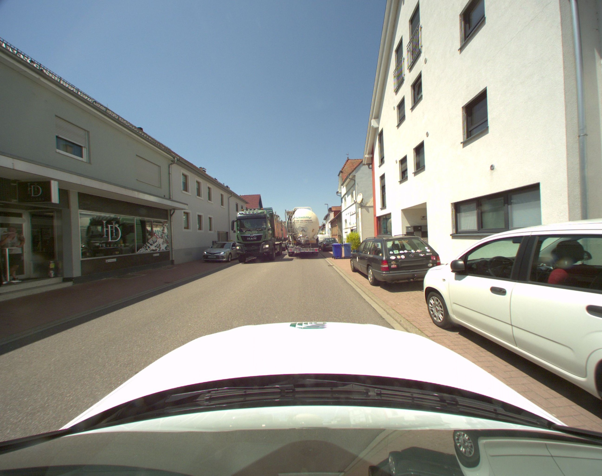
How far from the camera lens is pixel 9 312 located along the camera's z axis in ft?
17.3

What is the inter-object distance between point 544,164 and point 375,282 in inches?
178

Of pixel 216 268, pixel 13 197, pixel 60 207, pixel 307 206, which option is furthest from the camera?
pixel 307 206

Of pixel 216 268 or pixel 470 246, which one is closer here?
pixel 470 246

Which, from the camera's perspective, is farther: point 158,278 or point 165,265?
point 165,265

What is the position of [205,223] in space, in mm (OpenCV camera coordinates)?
(-8456, -1056, 19114)

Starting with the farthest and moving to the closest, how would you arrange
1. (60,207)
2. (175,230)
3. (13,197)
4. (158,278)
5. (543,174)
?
(175,230), (158,278), (60,207), (13,197), (543,174)

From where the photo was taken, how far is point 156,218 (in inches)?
507

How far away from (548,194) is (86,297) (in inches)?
466

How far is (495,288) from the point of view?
2.40 meters

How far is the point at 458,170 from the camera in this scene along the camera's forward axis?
24.3ft

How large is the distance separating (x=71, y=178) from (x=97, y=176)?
93.1 inches

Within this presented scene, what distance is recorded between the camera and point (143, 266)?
459 inches

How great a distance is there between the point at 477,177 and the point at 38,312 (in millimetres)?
11836

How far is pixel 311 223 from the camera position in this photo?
1647 cm

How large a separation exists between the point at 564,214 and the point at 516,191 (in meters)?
1.31

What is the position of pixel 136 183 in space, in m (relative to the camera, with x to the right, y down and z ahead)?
(-8.49, -2.64, 11.34)

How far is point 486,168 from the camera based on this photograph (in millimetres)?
6235

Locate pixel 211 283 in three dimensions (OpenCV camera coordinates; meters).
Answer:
(-3.45, 1.71, 8.28)

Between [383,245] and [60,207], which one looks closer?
[383,245]

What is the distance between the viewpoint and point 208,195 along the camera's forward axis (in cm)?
2074

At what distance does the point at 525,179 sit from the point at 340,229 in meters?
31.3

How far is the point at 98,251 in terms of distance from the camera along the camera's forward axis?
10.2 metres
